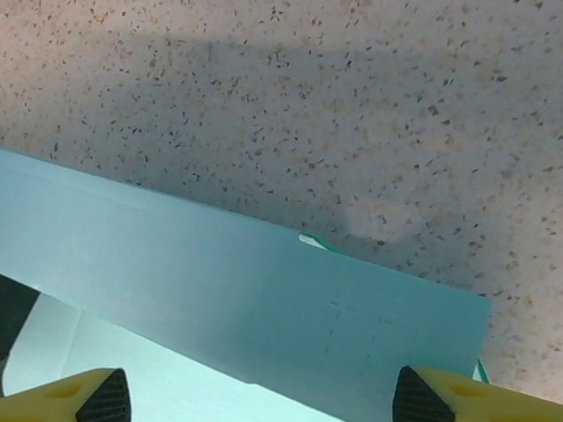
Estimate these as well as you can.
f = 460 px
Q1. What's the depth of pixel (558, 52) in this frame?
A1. 18.5 cm.

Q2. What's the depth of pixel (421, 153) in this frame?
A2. 20.2 cm.

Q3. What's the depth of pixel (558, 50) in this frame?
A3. 18.5 cm.

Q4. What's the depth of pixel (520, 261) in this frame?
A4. 18.7 cm.

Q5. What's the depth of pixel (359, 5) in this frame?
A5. 21.4 cm.

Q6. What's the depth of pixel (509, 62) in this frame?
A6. 19.2 cm.

